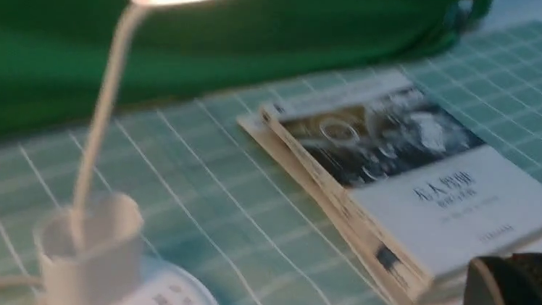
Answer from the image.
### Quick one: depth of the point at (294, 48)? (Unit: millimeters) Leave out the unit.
741

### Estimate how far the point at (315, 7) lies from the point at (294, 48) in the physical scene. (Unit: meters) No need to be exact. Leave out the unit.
0.05

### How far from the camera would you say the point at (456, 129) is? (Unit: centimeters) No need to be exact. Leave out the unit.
66

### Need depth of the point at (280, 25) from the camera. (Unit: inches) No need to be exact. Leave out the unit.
28

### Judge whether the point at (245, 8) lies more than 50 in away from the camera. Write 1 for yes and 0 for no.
0

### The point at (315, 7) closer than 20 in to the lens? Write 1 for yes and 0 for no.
0

